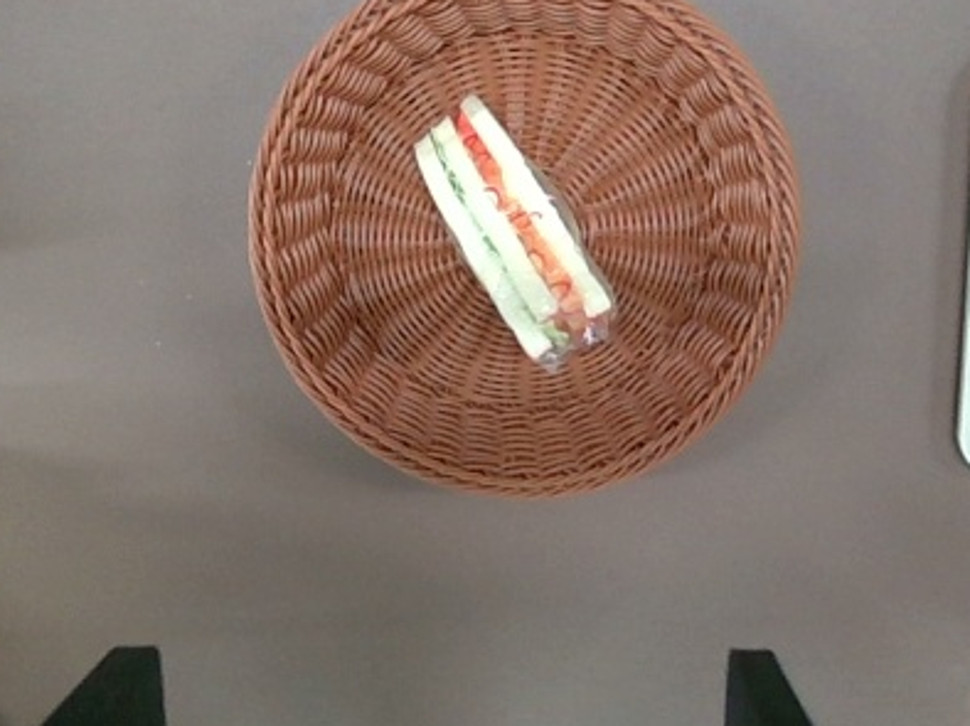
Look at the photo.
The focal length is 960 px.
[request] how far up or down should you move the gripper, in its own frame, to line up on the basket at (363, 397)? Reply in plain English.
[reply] The up/down offset of the basket at (363, 397) from the tool axis, in the gripper's own frame, is 34 mm down.
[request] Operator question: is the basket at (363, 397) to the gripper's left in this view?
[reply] Yes.
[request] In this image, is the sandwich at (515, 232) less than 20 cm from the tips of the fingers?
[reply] No.
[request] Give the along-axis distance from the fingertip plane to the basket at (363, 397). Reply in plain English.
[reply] The forward offset of the basket at (363, 397) from the gripper's fingertips along the tool axis is 383 mm.
